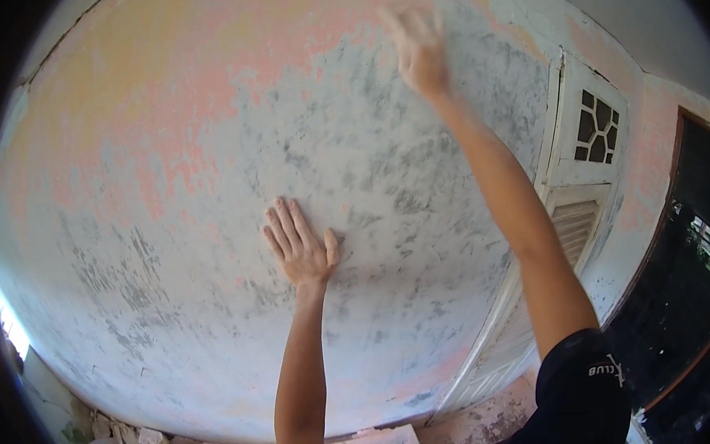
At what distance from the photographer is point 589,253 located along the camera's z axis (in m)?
0.846

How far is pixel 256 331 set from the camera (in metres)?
0.519

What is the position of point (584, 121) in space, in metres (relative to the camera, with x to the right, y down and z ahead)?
(0.672, -0.308, 0.461)

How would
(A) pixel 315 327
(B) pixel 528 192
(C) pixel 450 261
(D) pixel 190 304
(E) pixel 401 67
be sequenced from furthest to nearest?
(C) pixel 450 261 → (D) pixel 190 304 → (A) pixel 315 327 → (E) pixel 401 67 → (B) pixel 528 192

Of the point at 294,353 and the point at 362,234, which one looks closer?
the point at 294,353

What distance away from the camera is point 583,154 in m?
0.511

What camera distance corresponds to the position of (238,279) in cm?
44.0

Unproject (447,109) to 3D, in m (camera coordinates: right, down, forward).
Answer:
(0.128, -0.160, 0.311)

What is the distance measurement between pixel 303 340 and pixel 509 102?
0.589m

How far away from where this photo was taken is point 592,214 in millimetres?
700

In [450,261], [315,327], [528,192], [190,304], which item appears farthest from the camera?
[450,261]

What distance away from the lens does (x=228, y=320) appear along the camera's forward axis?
483mm

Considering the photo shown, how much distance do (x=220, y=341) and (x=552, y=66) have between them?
3.509ft

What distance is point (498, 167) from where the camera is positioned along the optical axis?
0.285 m

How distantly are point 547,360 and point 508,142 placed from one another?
441 mm

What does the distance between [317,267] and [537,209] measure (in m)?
0.361

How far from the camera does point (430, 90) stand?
1.024ft

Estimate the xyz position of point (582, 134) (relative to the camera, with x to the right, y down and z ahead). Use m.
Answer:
(0.669, -0.267, 0.478)

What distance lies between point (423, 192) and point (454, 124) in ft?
0.532

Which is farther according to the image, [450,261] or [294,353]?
[450,261]

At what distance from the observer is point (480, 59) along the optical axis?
13.76 inches

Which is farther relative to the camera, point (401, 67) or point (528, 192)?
point (401, 67)

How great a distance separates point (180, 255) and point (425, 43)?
1.770 ft
